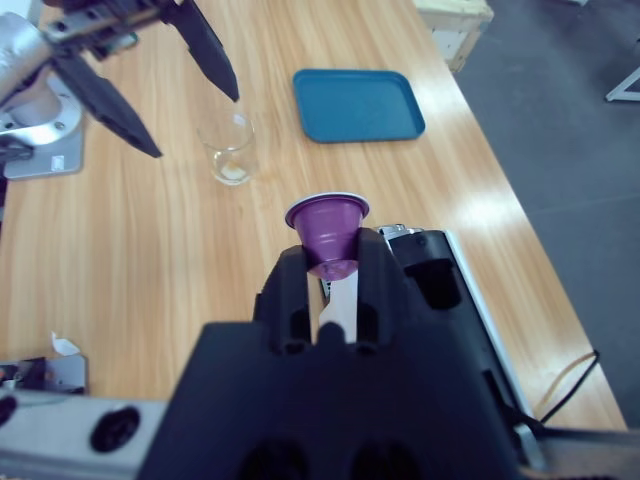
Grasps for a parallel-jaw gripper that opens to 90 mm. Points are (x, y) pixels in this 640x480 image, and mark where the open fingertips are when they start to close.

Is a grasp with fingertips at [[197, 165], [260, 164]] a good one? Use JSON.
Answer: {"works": false, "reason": "slips"}

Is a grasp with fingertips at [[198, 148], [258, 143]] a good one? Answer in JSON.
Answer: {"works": true}

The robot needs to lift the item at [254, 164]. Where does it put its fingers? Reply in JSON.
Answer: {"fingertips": [[199, 155], [257, 139]]}

